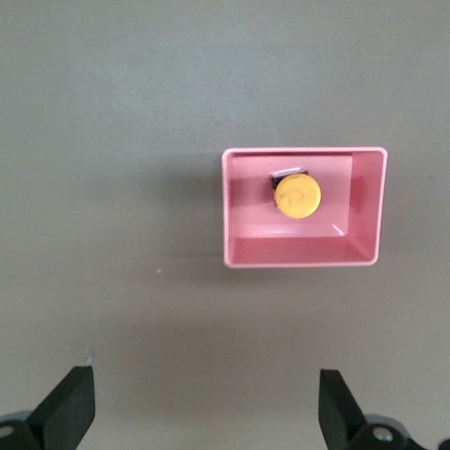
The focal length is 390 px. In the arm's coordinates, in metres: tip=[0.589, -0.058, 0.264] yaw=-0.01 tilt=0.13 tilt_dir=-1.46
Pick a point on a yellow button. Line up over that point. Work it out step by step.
Yellow button: pixel (297, 192)
Where the gripper would land: (218, 234)
Error right in the picture ≈ 0.069 m
Error up in the picture ≈ 0.056 m
Picture right, in the arm's axes = (cos(yaw), sin(yaw)) = (cos(-0.01), sin(-0.01)) = (1.000, -0.010)
Picture up, in the arm's axes = (-sin(yaw), cos(yaw)) = (0.010, 1.000)
Move = error right × picture right + error up × picture up = 0.069 × (1.000, -0.010) + 0.056 × (0.010, 1.000) = (0.070, 0.055) m
Goal = tip + move = (0.589, -0.058) + (0.070, 0.055) = (0.659, -0.003) m
Distance to move = √(0.070² + 0.055²) = 0.089 m
Lined up to begin with (within 0.02 m)? 0.089 ≥ 0.02, so no
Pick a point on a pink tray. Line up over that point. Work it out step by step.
Pink tray: pixel (339, 235)
Where the gripper would land: (218, 234)
Error right in the picture ≈ 0.133 m
Error up in the picture ≈ -0.003 m
Picture right, in the arm's axes = (cos(yaw), sin(yaw)) = (cos(-0.01), sin(-0.01)) = (1.000, -0.010)
Picture up, in the arm's axes = (-sin(yaw), cos(yaw)) = (0.010, 1.000)
Move = error right × picture right + error up × picture up = 0.133 × (1.000, -0.010) + (-0.003) × (0.010, 1.000) = (0.133, -0.004) m
Goal = tip + move = (0.589, -0.058) + (0.133, -0.004) = (0.722, -0.062) m
Distance to move = √(0.133² + (-0.004)²) = 0.133 m
Lined up to begin with (within 0.02 m)? 0.133 ≥ 0.02, so no
